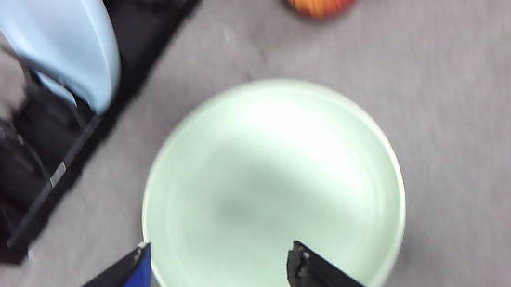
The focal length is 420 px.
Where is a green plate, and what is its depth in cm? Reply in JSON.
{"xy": [279, 162], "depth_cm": 35.0}
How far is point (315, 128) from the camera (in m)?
0.34
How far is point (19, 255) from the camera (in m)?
0.41
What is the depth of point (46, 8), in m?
0.38
